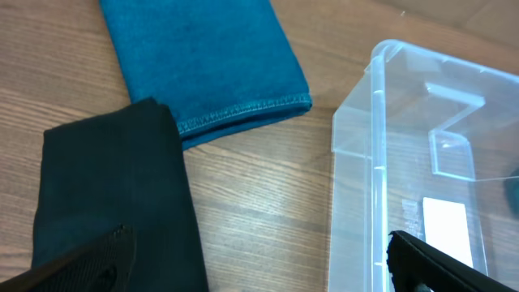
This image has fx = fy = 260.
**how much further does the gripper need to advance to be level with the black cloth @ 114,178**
14.7 centimeters.

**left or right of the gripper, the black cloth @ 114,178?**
Left.

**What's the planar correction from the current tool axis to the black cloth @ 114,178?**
Left 14.3 centimeters / down 6.9 centimeters.

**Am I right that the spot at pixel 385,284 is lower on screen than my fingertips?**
Yes.

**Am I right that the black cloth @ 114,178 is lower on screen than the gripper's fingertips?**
No.

